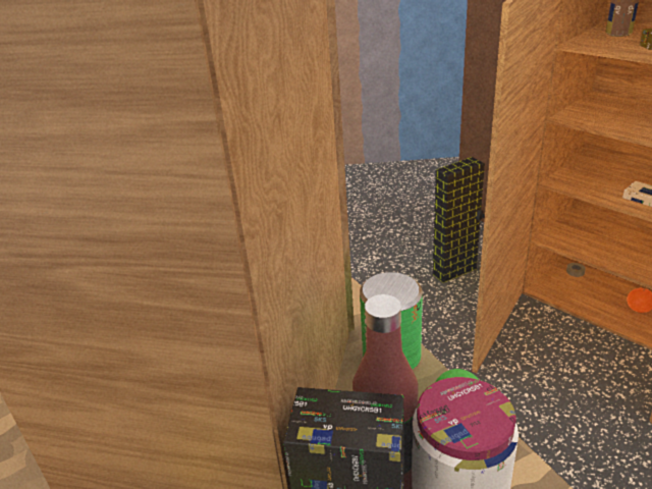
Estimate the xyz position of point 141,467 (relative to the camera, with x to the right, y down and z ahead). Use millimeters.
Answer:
(-176, 212, 572)

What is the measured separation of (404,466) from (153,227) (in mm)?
350

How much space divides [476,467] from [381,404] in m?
0.090

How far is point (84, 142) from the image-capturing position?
0.376 meters

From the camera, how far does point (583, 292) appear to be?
2.106 meters

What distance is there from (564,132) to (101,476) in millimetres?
1718

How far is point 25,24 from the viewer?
0.339 metres

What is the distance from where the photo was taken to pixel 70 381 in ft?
1.707

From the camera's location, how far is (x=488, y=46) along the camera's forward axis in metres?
2.175

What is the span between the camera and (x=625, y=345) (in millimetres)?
1903

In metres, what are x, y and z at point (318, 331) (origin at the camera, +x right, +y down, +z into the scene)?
(-0.008, 0.091, 0.636)

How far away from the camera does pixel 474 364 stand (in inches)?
72.00

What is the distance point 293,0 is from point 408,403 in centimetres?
35.5

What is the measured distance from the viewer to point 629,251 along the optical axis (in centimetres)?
193.4

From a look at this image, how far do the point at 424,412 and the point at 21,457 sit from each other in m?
0.477

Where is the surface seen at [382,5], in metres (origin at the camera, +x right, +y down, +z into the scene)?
(0.243, -1.033, 2.651)

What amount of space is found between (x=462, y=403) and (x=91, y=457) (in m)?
0.357

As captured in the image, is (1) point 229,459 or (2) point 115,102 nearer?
(2) point 115,102

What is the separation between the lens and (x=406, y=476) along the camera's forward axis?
60.3 cm
